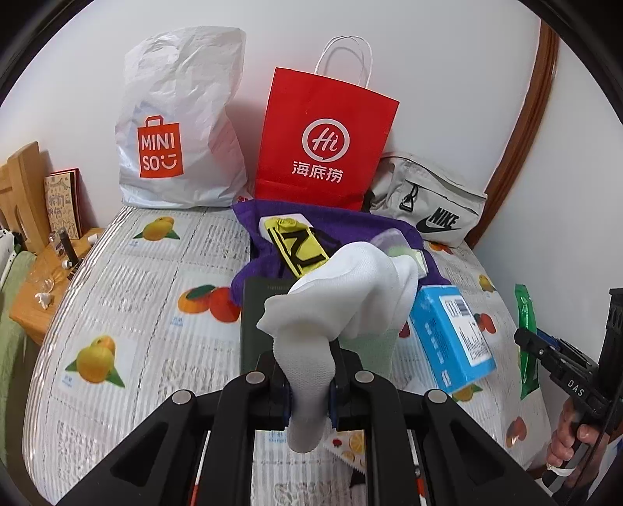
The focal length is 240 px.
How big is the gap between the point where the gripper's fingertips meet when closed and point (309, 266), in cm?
19.7

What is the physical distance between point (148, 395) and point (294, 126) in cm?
44.4

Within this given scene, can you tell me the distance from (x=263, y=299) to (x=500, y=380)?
0.430m

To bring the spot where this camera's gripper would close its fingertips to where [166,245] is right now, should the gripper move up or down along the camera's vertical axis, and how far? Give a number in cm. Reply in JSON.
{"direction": "up", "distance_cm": 7.5}

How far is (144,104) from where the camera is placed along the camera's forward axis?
223 millimetres

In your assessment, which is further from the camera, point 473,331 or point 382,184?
point 382,184

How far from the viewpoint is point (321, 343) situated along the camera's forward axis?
8.5 centimetres

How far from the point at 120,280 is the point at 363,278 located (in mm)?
325

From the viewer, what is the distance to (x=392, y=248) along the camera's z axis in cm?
40.6

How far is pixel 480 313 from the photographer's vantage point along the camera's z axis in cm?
40.6

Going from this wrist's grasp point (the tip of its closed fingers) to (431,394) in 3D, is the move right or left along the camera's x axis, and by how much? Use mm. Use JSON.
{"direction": "right", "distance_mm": 42}

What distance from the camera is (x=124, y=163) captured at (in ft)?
0.962

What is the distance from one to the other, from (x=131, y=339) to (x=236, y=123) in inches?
17.82

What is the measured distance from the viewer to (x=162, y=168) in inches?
11.90

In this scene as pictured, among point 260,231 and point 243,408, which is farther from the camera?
point 260,231

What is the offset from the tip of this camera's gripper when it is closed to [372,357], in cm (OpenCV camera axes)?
(4.5, 2.6, 2.5)

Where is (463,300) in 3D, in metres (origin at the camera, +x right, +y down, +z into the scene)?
(0.249, 0.048, 0.323)

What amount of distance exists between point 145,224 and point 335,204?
369 millimetres

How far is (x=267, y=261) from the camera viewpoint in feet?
1.035

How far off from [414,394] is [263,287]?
19.5 centimetres

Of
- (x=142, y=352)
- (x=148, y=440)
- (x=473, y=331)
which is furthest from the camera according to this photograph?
(x=473, y=331)

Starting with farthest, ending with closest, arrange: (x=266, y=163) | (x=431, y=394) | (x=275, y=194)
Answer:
(x=275, y=194), (x=266, y=163), (x=431, y=394)

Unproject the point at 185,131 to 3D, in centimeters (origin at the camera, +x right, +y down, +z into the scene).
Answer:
(-17.5, -19.9, 26.9)

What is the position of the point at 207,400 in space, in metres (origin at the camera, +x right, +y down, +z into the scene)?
(-0.035, 0.045, 0.069)

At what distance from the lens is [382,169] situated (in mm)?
488

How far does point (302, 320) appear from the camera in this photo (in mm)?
86

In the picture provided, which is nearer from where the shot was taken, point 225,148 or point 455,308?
point 455,308
